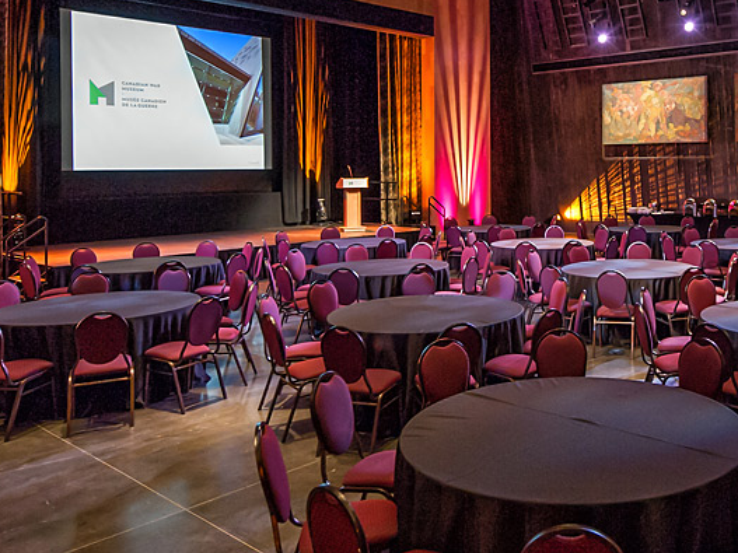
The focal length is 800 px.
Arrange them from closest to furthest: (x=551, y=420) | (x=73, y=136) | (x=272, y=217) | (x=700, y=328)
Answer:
1. (x=551, y=420)
2. (x=700, y=328)
3. (x=73, y=136)
4. (x=272, y=217)

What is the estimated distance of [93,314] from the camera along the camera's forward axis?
6245 millimetres

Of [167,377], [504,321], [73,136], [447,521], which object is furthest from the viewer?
[73,136]

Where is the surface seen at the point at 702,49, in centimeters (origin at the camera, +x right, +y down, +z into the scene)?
(695, -476, 1559)

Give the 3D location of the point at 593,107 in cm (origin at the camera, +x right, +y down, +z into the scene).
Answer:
(520, -393, 1780)

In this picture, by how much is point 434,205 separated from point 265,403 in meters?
11.2

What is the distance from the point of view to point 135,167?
568 inches

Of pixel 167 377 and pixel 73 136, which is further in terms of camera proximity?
pixel 73 136

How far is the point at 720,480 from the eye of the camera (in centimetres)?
258

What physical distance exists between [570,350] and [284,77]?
1290 cm

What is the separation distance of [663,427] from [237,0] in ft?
39.7

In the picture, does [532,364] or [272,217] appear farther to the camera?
[272,217]

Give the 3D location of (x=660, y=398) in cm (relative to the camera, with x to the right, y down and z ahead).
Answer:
(133, 56, 349)

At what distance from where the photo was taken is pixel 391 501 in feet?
11.2

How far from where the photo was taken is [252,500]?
15.6ft

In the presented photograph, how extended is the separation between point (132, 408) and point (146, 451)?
70 centimetres

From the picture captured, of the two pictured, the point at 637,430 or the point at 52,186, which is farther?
the point at 52,186

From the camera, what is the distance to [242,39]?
15753 mm

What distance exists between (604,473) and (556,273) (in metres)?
5.61

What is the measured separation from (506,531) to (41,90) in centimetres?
1261

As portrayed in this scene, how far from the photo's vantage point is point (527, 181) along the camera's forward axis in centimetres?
1929

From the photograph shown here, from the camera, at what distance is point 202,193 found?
1563cm

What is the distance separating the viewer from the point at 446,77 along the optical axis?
17.4 meters
